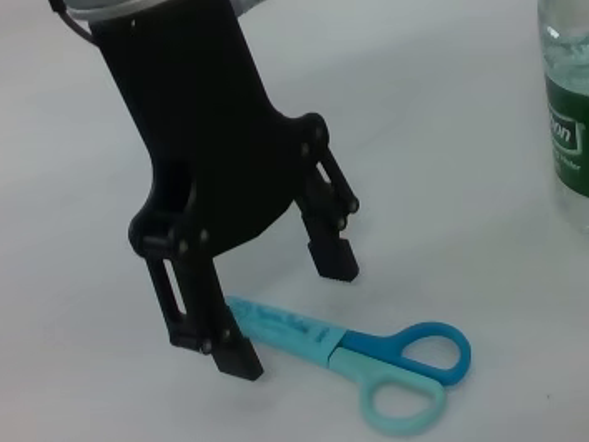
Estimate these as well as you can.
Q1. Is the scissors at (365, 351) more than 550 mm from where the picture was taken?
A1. no

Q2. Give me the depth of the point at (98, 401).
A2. It's 439 mm away.

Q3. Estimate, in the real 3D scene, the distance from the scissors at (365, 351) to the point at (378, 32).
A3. It's about 262 mm.

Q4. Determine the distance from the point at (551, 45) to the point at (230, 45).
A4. About 124 mm, straight-line.

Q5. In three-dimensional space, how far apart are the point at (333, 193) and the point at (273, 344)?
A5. Estimated: 70 mm.

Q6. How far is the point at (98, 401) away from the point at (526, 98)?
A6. I get 264 mm.

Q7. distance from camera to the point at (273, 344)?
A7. About 434 mm from the camera.

